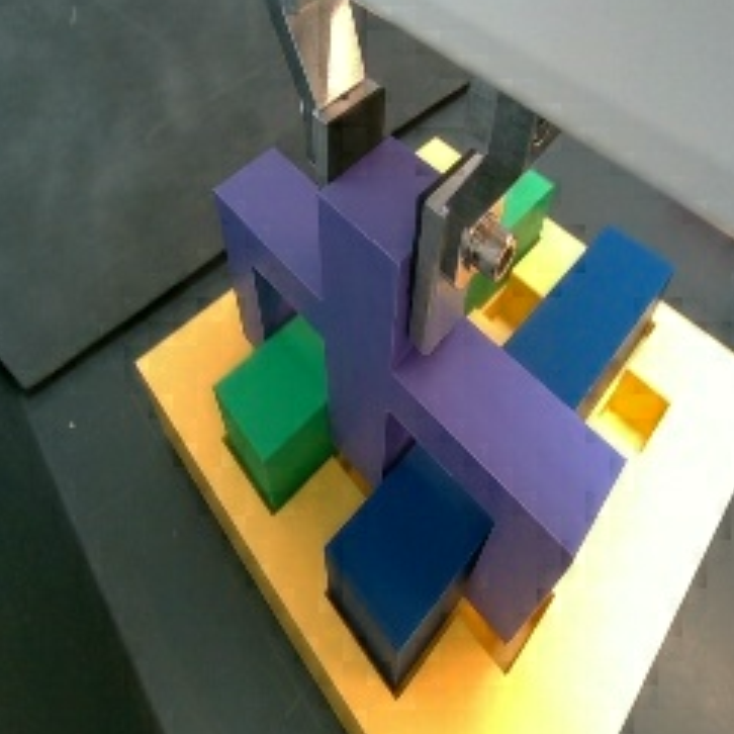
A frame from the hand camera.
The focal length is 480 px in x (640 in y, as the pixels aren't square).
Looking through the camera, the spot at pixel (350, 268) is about 136 mm away.
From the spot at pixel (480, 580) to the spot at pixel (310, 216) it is 116 mm.
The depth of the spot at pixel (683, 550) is 194 mm.
